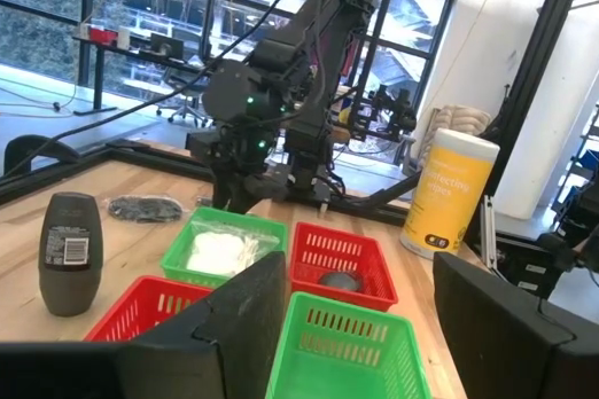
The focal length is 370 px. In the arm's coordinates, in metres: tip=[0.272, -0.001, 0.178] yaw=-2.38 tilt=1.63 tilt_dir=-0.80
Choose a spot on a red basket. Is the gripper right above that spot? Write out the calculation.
Red basket: at (331, 250)
Going straight down, the gripper lands: below the picture
Offset right in the picture ~ 0.028 m
Offset up in the picture ~ 0.370 m
Picture right, in the arm's axes = (cos(yaw), sin(yaw)) = (cos(-2.38), sin(-2.38)) = (-0.724, -0.690)
Picture up, in the arm's axes = (-sin(yaw), cos(yaw)) = (0.690, -0.724)
Move = offset right * picture right + offset up * picture up = 0.028 * (-0.724, -0.690) + 0.370 * (0.690, -0.724) = (0.235, -0.287) m
Goal = tip + move = (0.272, -0.001) + (0.235, -0.287) = (0.507, -0.288) m
Length of the move = sqrt(0.235**2 + (-0.287)**2) = 0.371 m
Lined up (within 0.02 m)? 0.371 >= 0.02, so no
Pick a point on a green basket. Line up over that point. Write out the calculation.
Green basket: at (348, 364)
Going straight down, the gripper lands: below the picture
Offset right in the picture ~ 0.053 m
Offset up in the picture ~ 0.192 m
Picture right, in the arm's axes = (cos(yaw), sin(yaw)) = (cos(-2.38), sin(-2.38)) = (-0.724, -0.690)
Picture up, in the arm's axes = (-sin(yaw), cos(yaw)) = (0.690, -0.724)
Move = offset right * picture right + offset up * picture up = 0.053 * (-0.724, -0.690) + 0.192 * (0.690, -0.724) = (0.094, -0.176) m
Goal = tip + move = (0.272, -0.001) + (0.094, -0.176) = (0.366, -0.177) m
Length of the move = sqrt(0.094**2 + (-0.176)**2) = 0.200 m
Lined up to begin with (within 0.02 m)? 0.200 >= 0.02, so no
